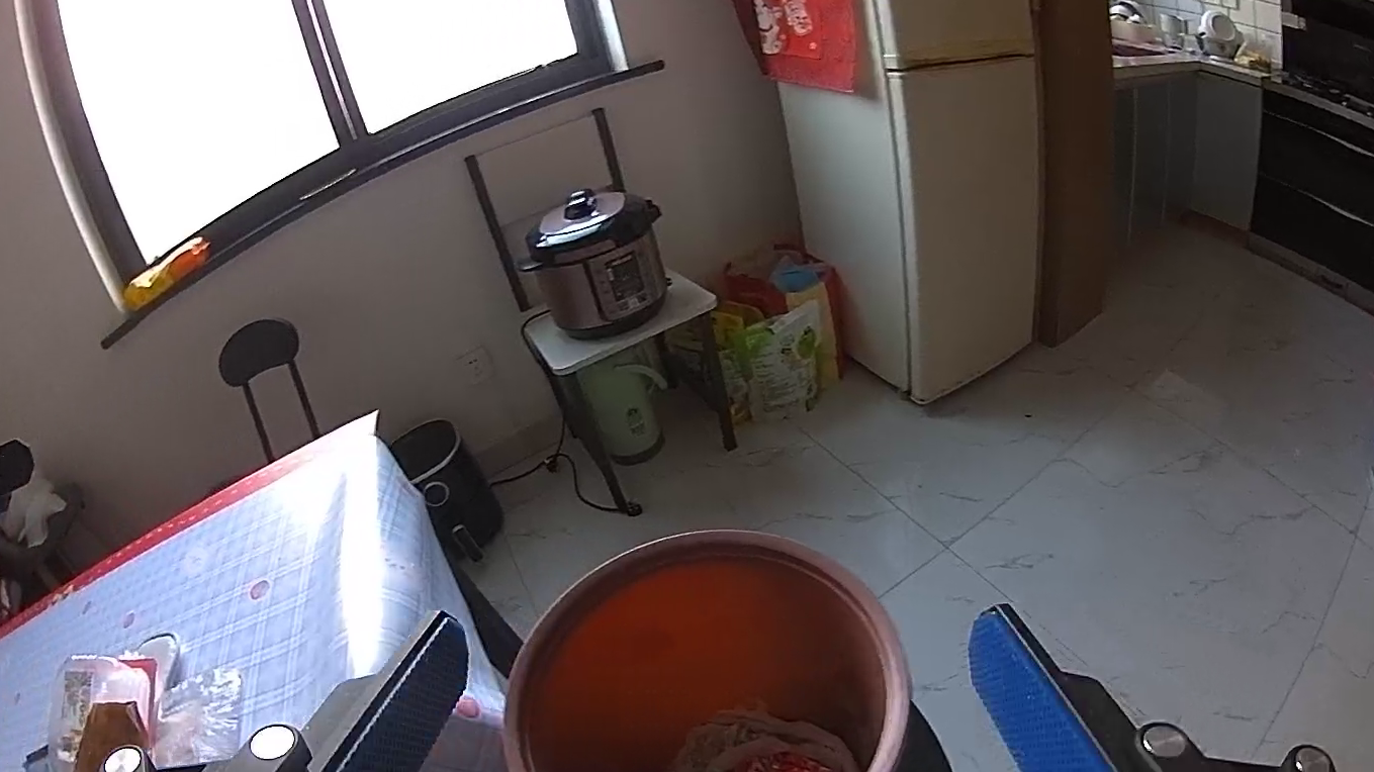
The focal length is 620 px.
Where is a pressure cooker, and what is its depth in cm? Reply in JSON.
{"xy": [594, 252], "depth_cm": 116.0}
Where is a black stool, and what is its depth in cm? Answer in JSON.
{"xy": [269, 343], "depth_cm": 106.2}
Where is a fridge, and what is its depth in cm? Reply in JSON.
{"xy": [920, 169], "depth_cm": 115.9}
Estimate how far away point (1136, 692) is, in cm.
85.6
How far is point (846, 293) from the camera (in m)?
1.609
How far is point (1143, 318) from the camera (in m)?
1.663
